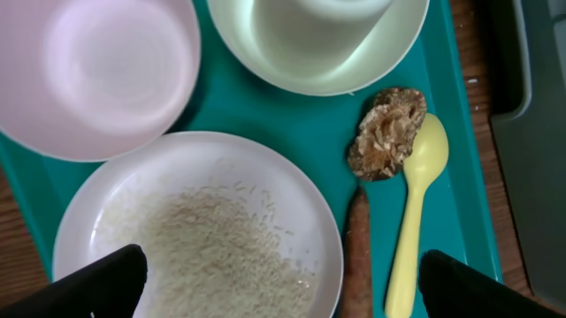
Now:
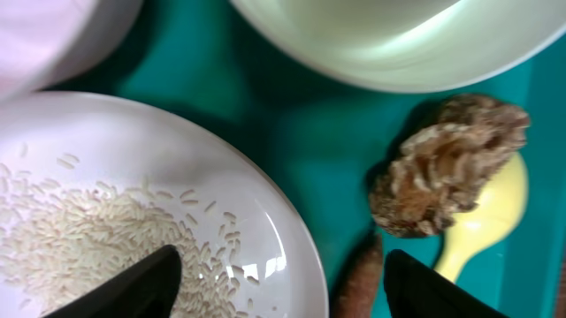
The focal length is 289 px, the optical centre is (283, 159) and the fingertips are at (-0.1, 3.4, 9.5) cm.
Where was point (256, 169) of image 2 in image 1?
[280, 157]
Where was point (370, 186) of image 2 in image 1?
[347, 154]
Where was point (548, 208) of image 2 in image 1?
[461, 142]
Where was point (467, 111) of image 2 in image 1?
[386, 97]
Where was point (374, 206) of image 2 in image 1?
[352, 165]
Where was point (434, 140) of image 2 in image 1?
[377, 117]
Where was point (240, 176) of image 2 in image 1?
[269, 164]
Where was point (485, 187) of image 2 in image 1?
[417, 139]
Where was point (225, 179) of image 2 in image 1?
[260, 169]
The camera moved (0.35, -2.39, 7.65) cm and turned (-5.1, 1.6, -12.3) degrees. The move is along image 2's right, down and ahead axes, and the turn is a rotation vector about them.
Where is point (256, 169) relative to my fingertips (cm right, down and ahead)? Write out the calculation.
In image 1: (280, 157)
Lens distortion: small
With the camera's turn undone = (280, 157) rotated by (5.1, -1.6, 12.3) degrees = (275, 130)
Disparity in y = 130 - 169 = -39 px
Pixels from centre = 130 - 159 = -29 px
Depth = (focal length * move down - pixels from centre * move ahead) / disparity = (289 * (-2.39) - (-29) * 7.65) / (-39) = (-690.71 - (-221.85)) / (-39) = -468.86 / (-39) = 12.0 cm
Right of the camera = (x - centre x) * depth / focal length = (256 - 283) * 12.0 / 289 = -1.1 cm
Down from the camera = (y - centre y) * depth / focal length = (169 - 159) * 12.0 / 289 = 0.4 cm
Offset = (right, down, depth) - fingertips = (-1.1, 0.4, 12.0) - (-0.1, 3.4, 9.5) = (-1.0, -3.0, 2.5) cm
Between the fingers? no
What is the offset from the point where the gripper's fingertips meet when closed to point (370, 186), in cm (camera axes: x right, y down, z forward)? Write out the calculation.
In image 1: (347, 154)
Lens distortion: small
With the camera's turn undone = (347, 154) rotated by (5.1, -1.6, 12.3) degrees = (341, 141)
Disparity in y = 141 - 186 = -45 px
Pixels from centre = 141 - 159 = -18 px
Depth = (focal length * move down - pixels from centre * move ahead) / disparity = (289 * (-2.39) - (-18) * 7.65) / (-45) = (-690.71 - (-137.7)) / (-45) = -553.01 / (-45) = 12.3 cm
Right of the camera = (x - centre x) * depth / focal length = (370 - 283) * 12.3 / 289 = 3.7 cm
Down from the camera = (y - centre y) * depth / focal length = (186 - 159) * 12.3 / 289 = 1.1 cm
Offset = (right, down, depth) - fingertips = (3.7, 1.1, 12.3) - (-0.1, 3.4, 9.5) = (3.8, -2.3, 2.8) cm
Between the fingers? no
